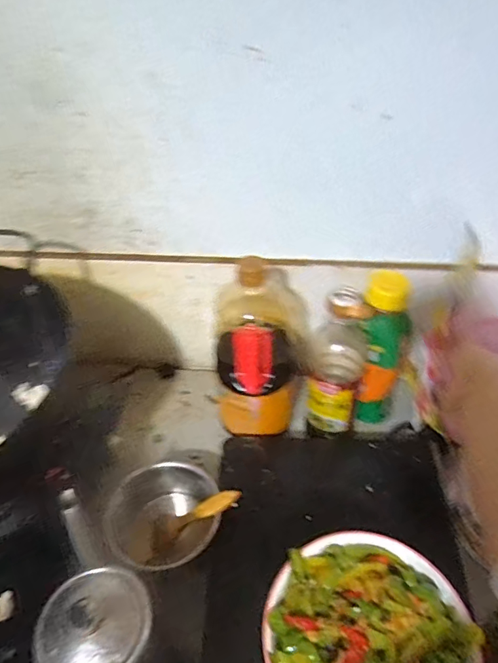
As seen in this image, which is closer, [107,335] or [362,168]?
[362,168]

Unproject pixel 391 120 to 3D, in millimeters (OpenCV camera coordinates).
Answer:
(167, -247, 576)

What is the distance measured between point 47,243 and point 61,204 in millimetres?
67

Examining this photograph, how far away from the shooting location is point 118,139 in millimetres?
625

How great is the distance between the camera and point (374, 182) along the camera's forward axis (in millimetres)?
636

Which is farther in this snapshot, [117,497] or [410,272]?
[410,272]

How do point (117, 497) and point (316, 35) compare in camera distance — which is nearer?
point (316, 35)

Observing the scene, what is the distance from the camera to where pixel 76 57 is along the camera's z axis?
1.841 ft

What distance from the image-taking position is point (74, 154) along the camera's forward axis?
2.094 ft

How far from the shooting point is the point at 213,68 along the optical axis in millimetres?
556

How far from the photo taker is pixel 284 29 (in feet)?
1.701

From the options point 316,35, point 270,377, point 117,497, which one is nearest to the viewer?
point 316,35

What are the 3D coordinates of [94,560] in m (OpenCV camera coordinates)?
(-0.141, 0.210, 0.451)

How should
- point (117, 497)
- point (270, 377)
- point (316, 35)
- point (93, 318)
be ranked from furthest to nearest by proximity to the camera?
point (93, 318)
point (270, 377)
point (117, 497)
point (316, 35)

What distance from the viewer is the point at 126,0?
51.9 centimetres

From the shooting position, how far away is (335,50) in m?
0.519

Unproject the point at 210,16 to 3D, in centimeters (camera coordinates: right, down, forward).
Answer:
(-4.2, -33.5, 52.3)

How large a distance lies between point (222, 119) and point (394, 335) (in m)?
0.346

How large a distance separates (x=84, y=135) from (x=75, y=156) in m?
0.031

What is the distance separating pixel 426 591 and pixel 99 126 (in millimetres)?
645

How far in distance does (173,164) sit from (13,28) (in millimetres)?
224

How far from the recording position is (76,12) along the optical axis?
528 mm

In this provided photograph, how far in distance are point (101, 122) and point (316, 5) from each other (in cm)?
28.5
